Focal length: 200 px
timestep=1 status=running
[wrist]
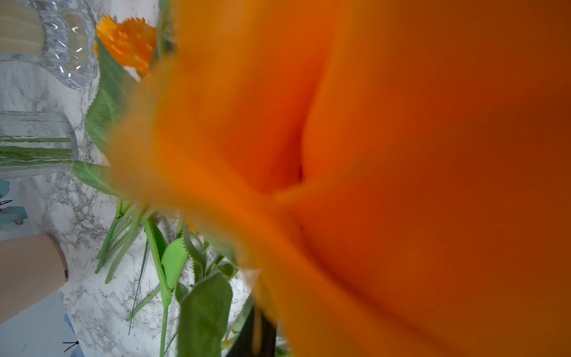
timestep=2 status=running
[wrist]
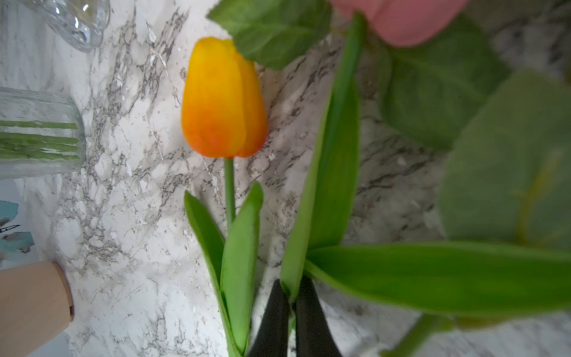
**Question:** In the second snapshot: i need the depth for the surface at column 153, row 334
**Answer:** 18.9cm.

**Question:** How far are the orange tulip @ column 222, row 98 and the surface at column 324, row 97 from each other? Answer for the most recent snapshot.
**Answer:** 4.0cm.

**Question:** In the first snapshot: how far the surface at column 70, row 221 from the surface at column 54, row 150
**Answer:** 14.4cm.

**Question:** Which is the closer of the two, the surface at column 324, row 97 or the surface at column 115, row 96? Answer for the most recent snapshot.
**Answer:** The surface at column 324, row 97.

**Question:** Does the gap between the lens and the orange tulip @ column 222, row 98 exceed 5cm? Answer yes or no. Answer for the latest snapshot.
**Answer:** Yes.

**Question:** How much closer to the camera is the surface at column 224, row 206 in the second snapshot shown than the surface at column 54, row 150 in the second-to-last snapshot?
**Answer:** 13.3cm.

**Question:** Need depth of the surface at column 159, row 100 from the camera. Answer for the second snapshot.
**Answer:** 13.8cm.

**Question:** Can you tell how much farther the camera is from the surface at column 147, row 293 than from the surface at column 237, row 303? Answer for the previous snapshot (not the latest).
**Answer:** 7.5cm.

